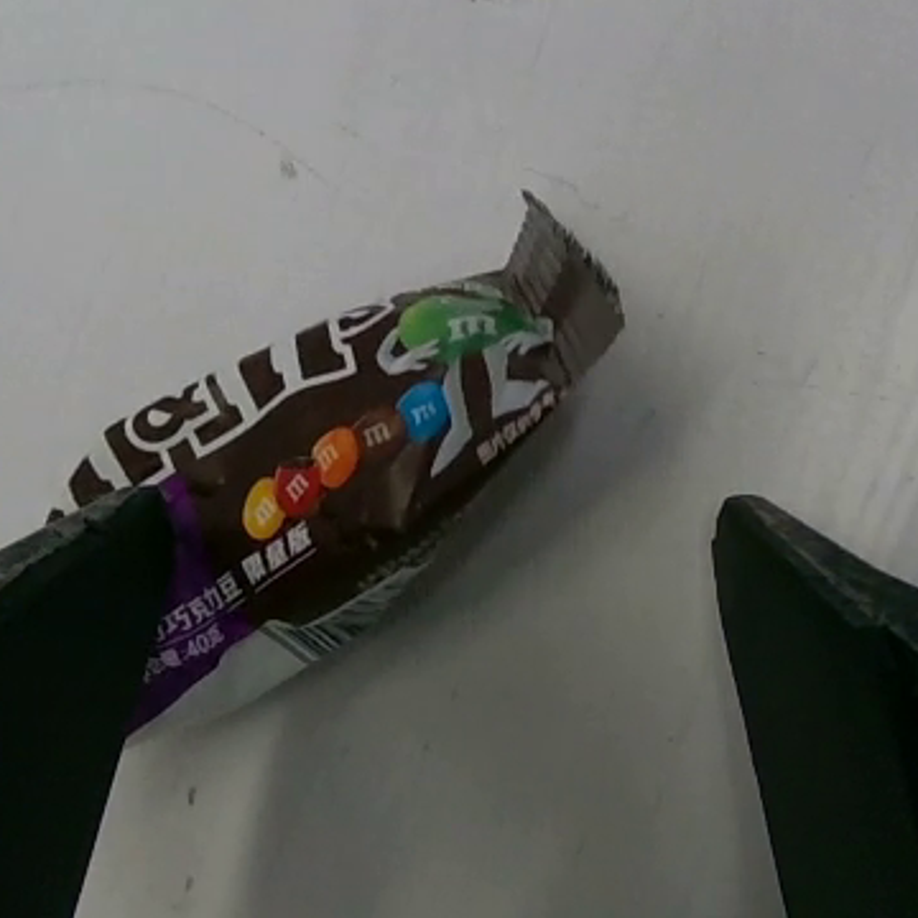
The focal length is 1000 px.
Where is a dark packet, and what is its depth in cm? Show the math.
Pixel: (314, 465)
Opposite edges: (174, 566), (620, 319)
Span in the image = √((620 − 174)² + (566 − 319)²) = 510 px
Actual span ≈ 7.4 cm
Depth = focal length × actual span / span in the image = 1000 × 7.4 / 510 = 14.5 cm
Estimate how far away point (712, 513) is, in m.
0.153
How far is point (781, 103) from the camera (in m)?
0.161
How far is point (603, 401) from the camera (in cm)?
16.4
